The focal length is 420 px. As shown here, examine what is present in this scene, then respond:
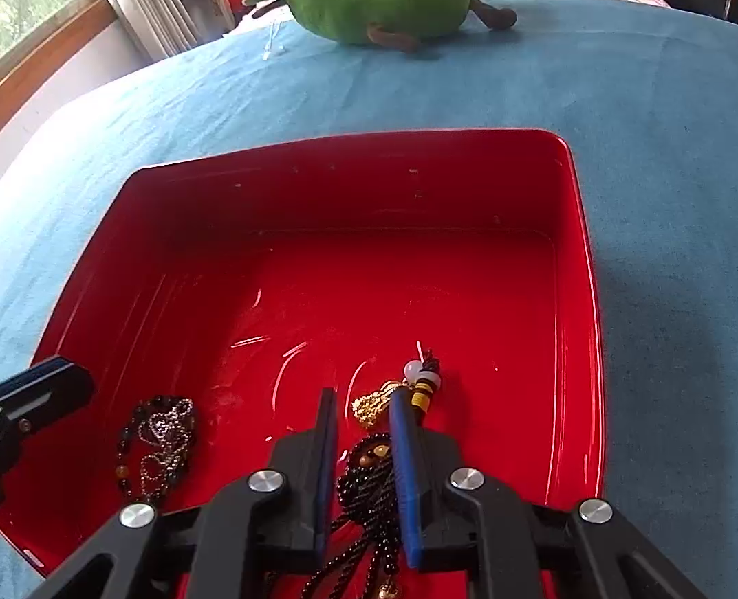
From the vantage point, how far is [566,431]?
0.149m

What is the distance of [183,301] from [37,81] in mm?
1585

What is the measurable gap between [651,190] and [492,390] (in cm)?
15.5

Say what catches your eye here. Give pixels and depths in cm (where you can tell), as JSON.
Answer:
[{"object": "beads", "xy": [362, 501], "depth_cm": 15.8}, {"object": "chain", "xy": [156, 449]}]

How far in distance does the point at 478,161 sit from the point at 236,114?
26.7 centimetres

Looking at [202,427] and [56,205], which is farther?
[56,205]

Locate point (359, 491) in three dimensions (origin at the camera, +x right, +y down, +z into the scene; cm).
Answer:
(-0.4, 7.9, 16.1)

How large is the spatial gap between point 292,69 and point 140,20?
1.622 meters

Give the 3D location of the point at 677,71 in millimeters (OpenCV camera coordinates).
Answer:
(267, -195, 252)

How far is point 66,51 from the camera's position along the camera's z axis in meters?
1.124

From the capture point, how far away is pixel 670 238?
18.5 cm

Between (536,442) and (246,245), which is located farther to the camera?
(246,245)

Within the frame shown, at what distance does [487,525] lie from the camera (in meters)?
0.062

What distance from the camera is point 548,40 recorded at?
12.00 inches

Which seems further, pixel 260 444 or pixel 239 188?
pixel 239 188

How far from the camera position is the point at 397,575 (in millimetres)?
143

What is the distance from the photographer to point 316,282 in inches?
8.97

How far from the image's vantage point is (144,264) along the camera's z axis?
24.3cm
